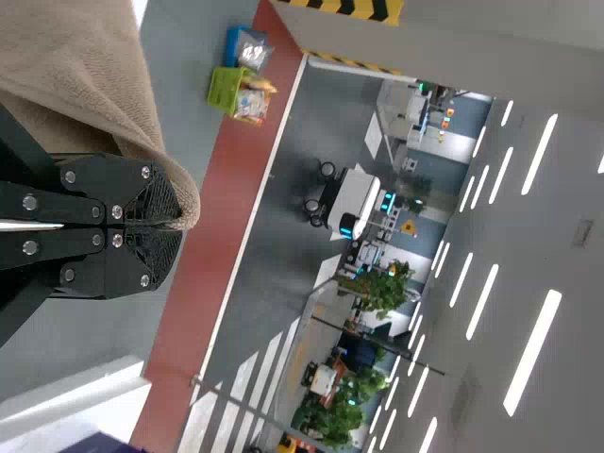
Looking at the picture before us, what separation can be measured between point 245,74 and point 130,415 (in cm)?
188.1

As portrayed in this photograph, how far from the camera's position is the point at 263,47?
2.04m

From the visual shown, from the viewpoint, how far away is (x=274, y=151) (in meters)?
3.05

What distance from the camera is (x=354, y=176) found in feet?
14.32

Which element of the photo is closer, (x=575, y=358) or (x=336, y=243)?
(x=575, y=358)

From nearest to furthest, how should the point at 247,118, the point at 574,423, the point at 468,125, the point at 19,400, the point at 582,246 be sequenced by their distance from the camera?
the point at 19,400
the point at 247,118
the point at 574,423
the point at 582,246
the point at 468,125

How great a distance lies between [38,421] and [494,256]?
6327mm

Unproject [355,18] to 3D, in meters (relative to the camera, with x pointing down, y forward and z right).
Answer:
(-1.161, 2.076, 0.275)

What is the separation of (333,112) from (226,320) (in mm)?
2541

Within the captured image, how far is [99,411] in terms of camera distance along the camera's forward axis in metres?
1.69

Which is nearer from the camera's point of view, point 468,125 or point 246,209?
point 246,209

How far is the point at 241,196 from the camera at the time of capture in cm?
279.7

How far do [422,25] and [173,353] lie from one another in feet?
8.46

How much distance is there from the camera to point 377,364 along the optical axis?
13.62 meters

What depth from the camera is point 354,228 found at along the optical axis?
4.29m

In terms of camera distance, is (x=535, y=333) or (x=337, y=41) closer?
(x=337, y=41)

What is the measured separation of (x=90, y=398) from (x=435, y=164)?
1274.4cm

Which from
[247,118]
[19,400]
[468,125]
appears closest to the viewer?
[19,400]

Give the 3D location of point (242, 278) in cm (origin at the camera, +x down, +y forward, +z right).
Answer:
(49.3, 335.0, -57.7)

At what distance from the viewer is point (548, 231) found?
4268 mm

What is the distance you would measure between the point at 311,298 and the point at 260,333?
2.28 m

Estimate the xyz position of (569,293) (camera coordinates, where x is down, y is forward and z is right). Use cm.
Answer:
(60.7, 324.0, 231.6)

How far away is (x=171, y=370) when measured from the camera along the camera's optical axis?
266.2cm
